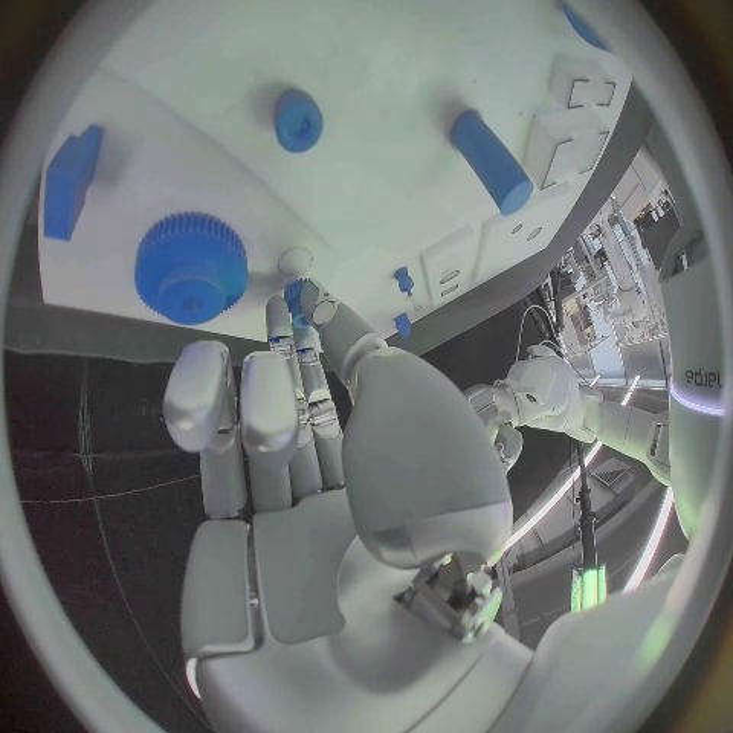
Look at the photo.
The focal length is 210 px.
Q: Which one's nearer, the spot at pixel (324, 223) or the blue gear located at (191, 268)?
A) the spot at pixel (324, 223)
B) the blue gear located at (191, 268)
A: B
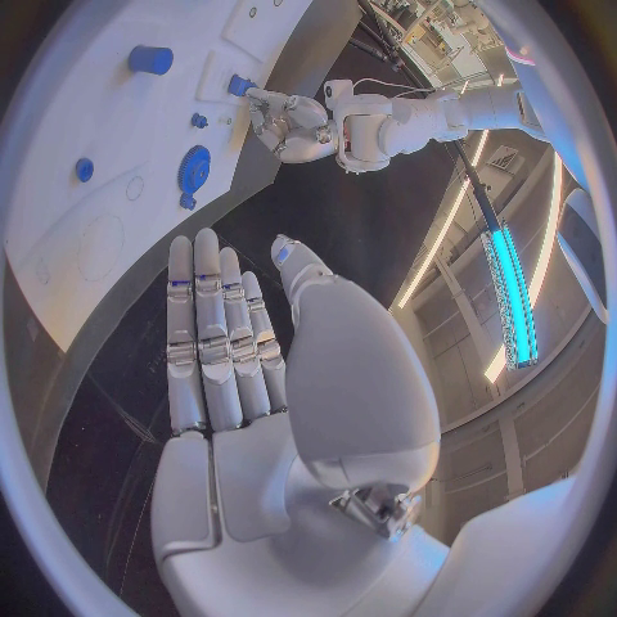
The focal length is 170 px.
Q: Which one's nearer, the gear located at (194, 169) or the spot at pixel (271, 225)?
A) the spot at pixel (271, 225)
B) the gear located at (194, 169)
A: B
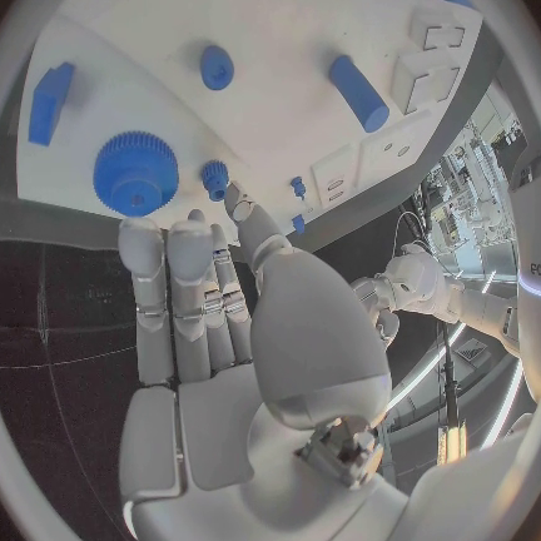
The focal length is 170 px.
Q: Which one's nearer, the small pinion located at (216, 175) or the blue gear located at (134, 170)?
A) the blue gear
B) the small pinion
A: A
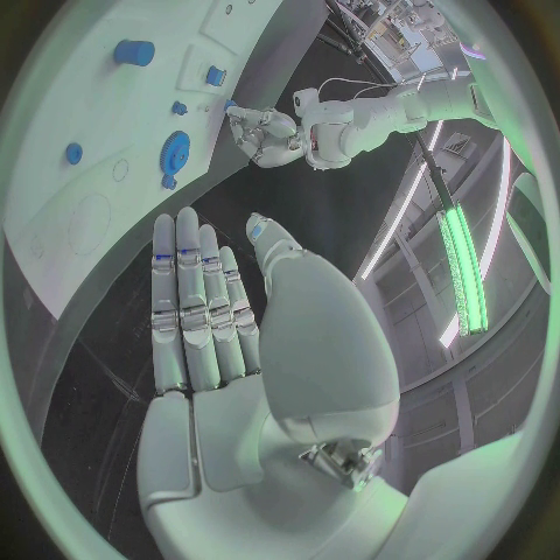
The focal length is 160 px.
Q: Which one's nearer, the gear located at (176, 151) or the spot at pixel (377, 254)?
A) the spot at pixel (377, 254)
B) the gear located at (176, 151)
A: B
